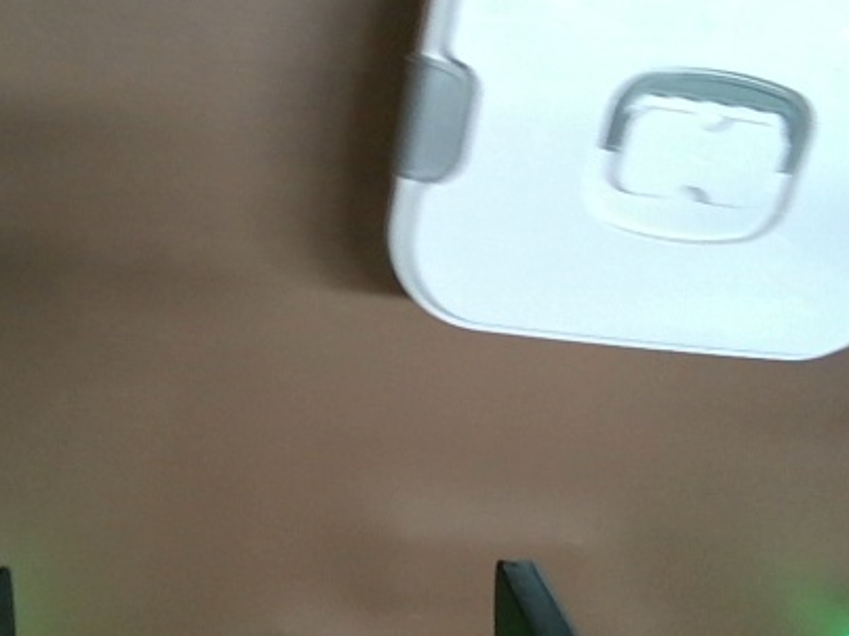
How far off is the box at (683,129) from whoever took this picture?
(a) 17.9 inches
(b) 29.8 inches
(a) 17.9 inches
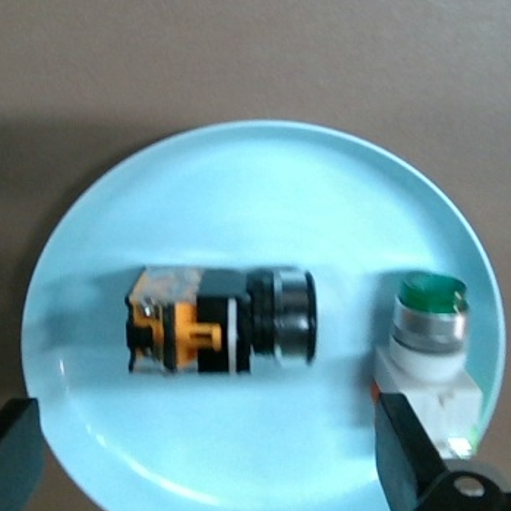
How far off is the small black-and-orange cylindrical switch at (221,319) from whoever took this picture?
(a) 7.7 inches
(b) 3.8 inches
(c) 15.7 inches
(a) 7.7 inches
